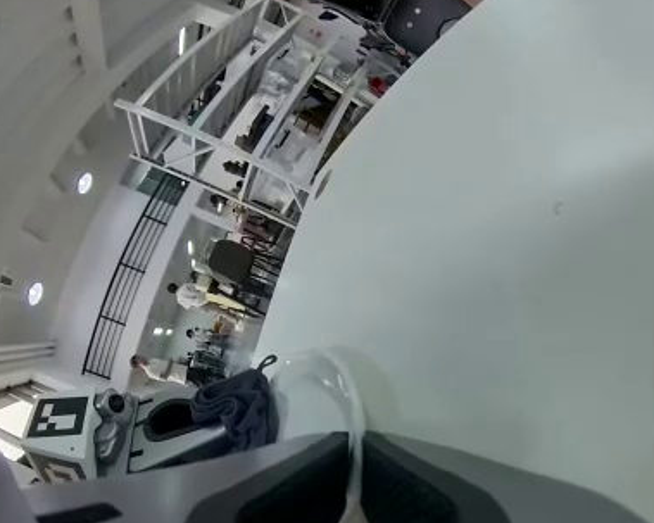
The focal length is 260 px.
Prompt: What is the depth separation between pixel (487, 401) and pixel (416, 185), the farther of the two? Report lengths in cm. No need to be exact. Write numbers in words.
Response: Eleven centimetres

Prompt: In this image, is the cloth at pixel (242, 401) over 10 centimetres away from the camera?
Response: Yes

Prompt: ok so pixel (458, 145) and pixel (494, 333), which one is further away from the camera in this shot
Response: Pixel (458, 145)

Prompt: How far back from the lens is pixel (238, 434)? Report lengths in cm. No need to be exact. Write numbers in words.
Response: Eighteen centimetres

